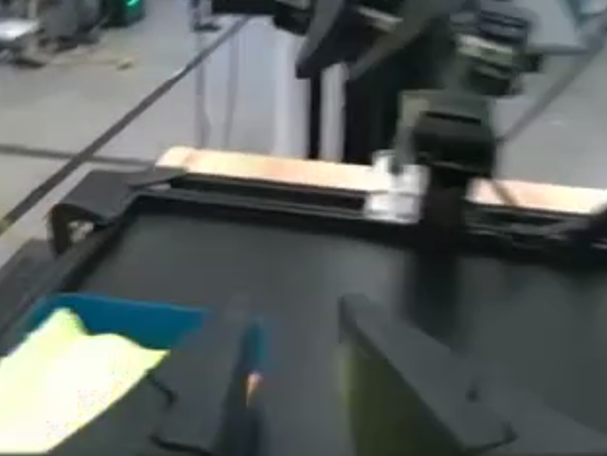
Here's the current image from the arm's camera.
farther object (the spot at (369, 330) | the spot at (64, 103)):
the spot at (64, 103)
the spot at (245, 195) or the spot at (571, 107) in front:
the spot at (245, 195)
the spot at (2, 105) observed depth:
360cm
distance camera to the spot at (443, 245):
71cm
viewer distance to the spot at (24, 177):
285cm
